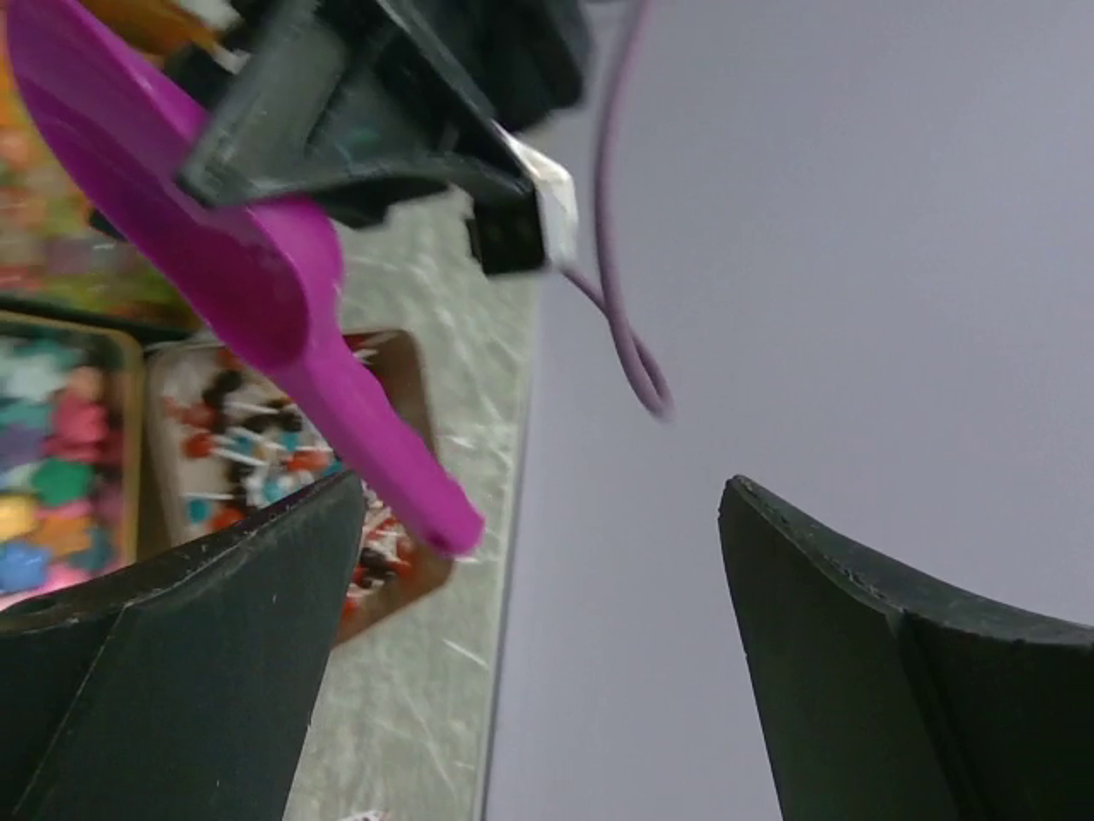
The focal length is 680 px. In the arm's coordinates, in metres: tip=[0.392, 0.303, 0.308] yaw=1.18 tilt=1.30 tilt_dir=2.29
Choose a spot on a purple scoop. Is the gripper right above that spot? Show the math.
Purple scoop: pixel (257, 269)
Going straight down, the gripper lands at: (18, 502)
Gap right in the image ≈ -0.004 m
Gap up in the image ≈ 0.072 m
Image right, in the arm's axes = (cos(yaw), sin(yaw)) = (cos(1.18), sin(1.18)) = (0.381, 0.925)
Image up, in the arm's axes = (-sin(yaw), cos(yaw)) = (-0.925, 0.381)
Move = gap right · image right + gap up · image up = -0.004 · (0.381, 0.925) + 0.072 · (-0.925, 0.381) = (-0.068, 0.024) m
Target = tip + move = (0.392, 0.303) + (-0.068, 0.024) = (0.324, 0.327) m
Distance to move = √((-0.068)² + 0.024²) = 0.072 m
Lined up (within 0.02 m)? 0.072 ≥ 0.02, so no
